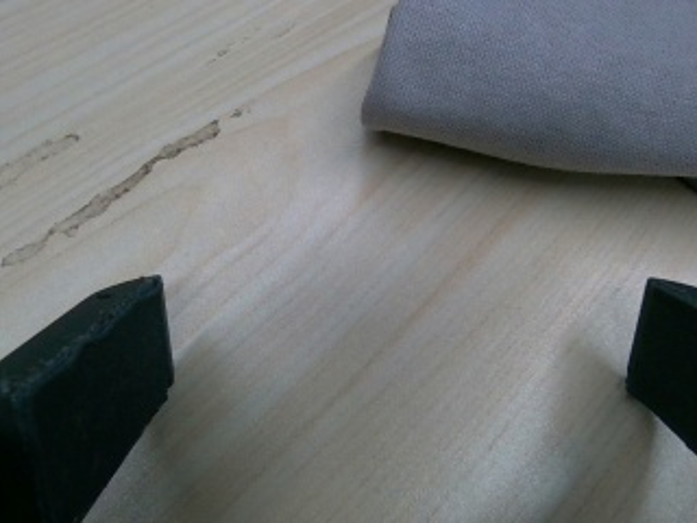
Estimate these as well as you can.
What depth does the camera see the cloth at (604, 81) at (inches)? By my estimate, the cloth at (604, 81) is 3.7 inches from the camera.
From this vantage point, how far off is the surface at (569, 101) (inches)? The surface at (569, 101) appears at a camera distance of 3.8 inches.
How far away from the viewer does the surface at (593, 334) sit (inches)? The surface at (593, 334) is at a depth of 4.0 inches.
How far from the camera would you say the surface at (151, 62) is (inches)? In camera coordinates, the surface at (151, 62) has a depth of 5.6 inches.
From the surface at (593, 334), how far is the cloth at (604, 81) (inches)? The vector from the surface at (593, 334) to the cloth at (604, 81) has a length of 2.1 inches.
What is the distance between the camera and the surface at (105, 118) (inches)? The surface at (105, 118) is at a depth of 5.2 inches.
